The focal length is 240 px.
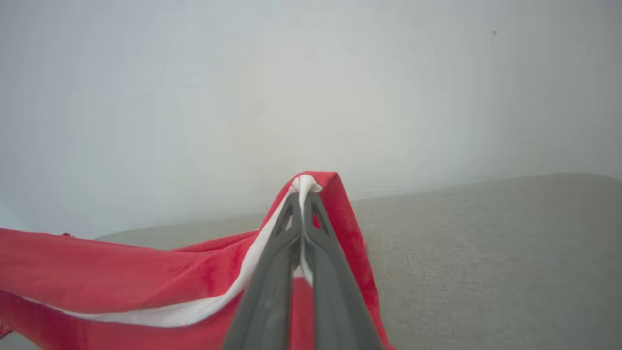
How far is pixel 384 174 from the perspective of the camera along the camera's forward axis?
0.532 m

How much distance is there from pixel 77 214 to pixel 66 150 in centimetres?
23.5

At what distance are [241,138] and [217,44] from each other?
18.7cm

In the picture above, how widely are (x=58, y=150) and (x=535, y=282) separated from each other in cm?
102.5

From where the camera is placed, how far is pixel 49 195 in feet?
2.407

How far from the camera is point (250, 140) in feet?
1.775

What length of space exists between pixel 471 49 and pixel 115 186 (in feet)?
2.985

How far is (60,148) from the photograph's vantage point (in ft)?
2.089

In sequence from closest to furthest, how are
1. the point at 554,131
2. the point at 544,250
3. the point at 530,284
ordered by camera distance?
the point at 530,284 < the point at 544,250 < the point at 554,131

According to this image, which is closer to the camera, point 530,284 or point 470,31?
point 530,284

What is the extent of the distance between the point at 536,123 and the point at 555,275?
388 millimetres

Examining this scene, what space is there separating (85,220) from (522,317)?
3.533ft

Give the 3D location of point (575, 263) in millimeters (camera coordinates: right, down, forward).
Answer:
(231, 61, 195)

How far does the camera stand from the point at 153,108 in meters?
0.538

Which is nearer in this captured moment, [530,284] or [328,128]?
[530,284]

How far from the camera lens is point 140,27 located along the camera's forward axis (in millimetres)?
460

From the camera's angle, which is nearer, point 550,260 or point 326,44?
point 550,260

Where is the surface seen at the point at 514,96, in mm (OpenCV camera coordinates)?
(373, -178, 422)

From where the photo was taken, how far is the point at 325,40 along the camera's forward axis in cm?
42.6

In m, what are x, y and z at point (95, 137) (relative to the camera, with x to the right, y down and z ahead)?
(-0.561, -0.147, 0.600)

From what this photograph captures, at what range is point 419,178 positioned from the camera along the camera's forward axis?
523 mm

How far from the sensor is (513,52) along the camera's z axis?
39.0 centimetres

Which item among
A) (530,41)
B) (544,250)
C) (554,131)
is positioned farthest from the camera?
(554,131)
